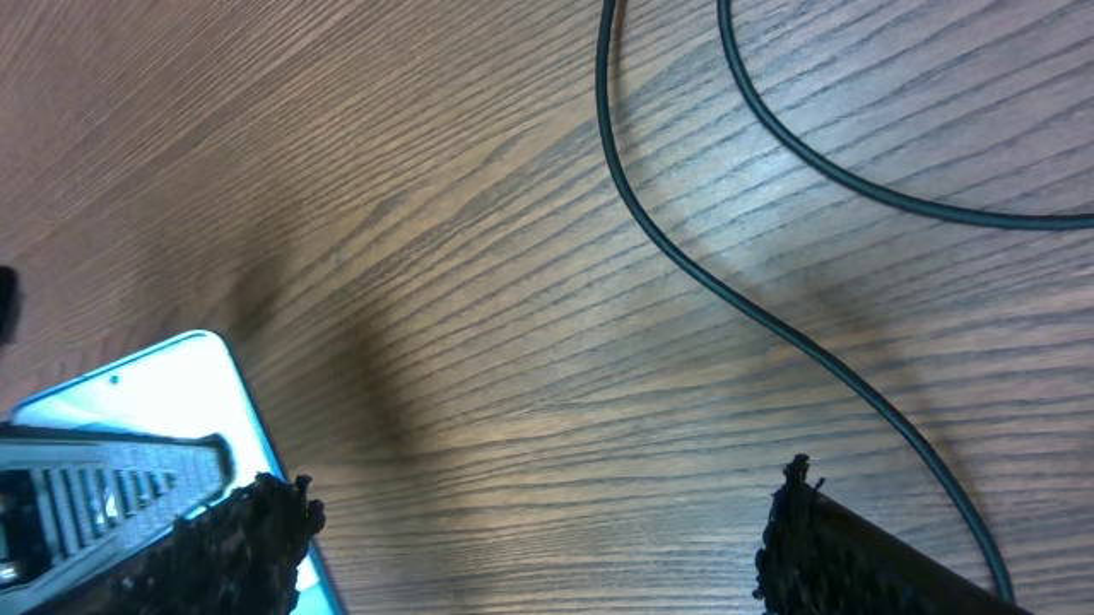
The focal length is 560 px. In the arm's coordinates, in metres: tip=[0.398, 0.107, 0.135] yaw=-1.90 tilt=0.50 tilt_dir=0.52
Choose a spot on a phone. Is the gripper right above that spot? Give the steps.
Phone: at (173, 393)
Where the gripper would land: (677, 357)
Error right in the image ≈ -0.161 m
Error up in the image ≈ -0.008 m
Image right, in the arm's axes = (cos(yaw), sin(yaw)) = (cos(-1.90), sin(-1.90)) = (-0.323, -0.946)
Image up, in the arm's axes = (-sin(yaw), cos(yaw)) = (0.946, -0.323)
Move = error right × image right + error up × image up = -0.161 × (-0.323, -0.946) + (-0.008) × (0.946, -0.323) = (0.044, 0.155) m
Goal = tip + move = (0.398, 0.107) + (0.044, 0.155) = (0.442, 0.262) m
Length of the move = √(0.044² + 0.155²) = 0.161 m
Lined up (within 0.02 m)? 0.161 ≥ 0.02, so no
